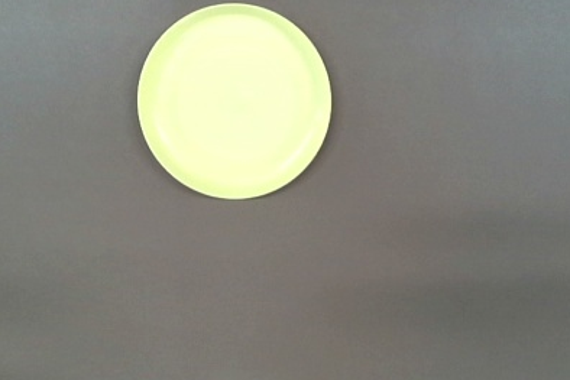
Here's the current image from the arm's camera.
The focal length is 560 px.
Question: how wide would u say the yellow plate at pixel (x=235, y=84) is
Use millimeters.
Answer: 183

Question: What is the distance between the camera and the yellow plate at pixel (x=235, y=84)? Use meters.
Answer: 0.540

